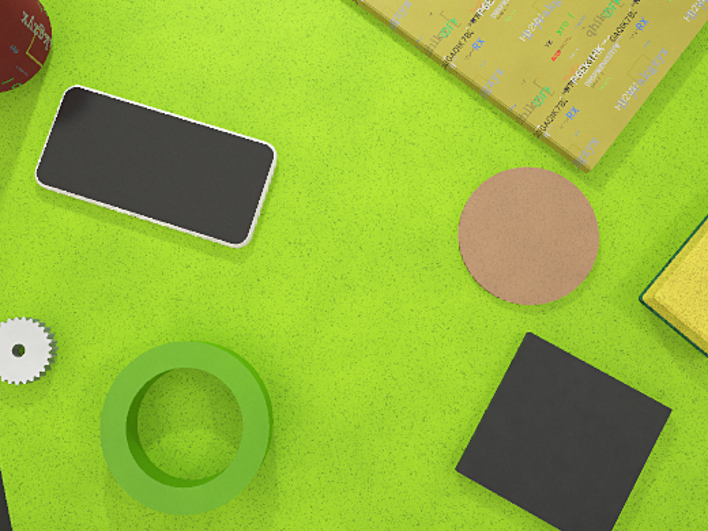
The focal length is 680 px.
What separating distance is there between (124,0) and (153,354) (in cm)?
25.8

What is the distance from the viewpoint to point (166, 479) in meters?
0.438

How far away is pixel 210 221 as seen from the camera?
461 millimetres

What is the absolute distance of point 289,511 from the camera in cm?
45.0

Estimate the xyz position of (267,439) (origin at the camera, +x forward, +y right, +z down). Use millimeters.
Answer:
(431, -56, 111)

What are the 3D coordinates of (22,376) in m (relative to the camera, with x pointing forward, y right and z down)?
(0.447, -0.223, 0.075)

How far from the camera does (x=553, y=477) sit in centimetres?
44.6

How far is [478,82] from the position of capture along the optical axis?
470 mm

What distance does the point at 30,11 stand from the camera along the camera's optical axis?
443mm

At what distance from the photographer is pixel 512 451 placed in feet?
1.467

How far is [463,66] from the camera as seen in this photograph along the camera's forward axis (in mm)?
471

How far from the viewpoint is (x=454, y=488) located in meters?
0.452

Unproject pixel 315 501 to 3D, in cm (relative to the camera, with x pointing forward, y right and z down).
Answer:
(45.1, -2.6, 15.8)
